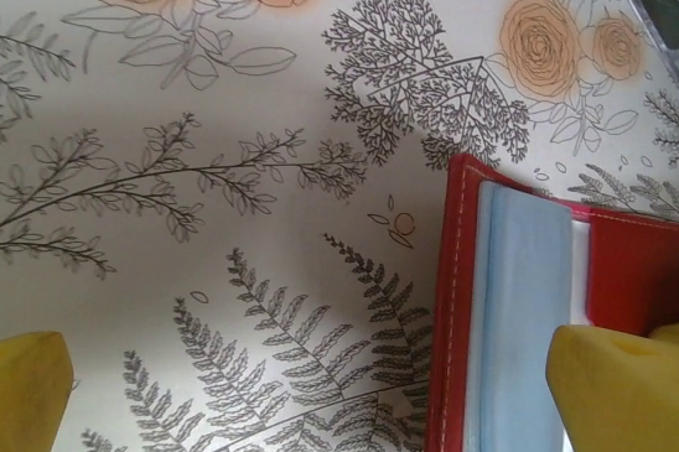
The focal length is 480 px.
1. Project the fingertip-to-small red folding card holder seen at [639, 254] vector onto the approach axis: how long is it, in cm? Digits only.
8.4
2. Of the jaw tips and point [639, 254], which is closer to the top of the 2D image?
point [639, 254]
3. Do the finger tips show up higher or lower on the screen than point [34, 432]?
higher
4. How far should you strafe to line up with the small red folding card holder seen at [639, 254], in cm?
13.0 to the right
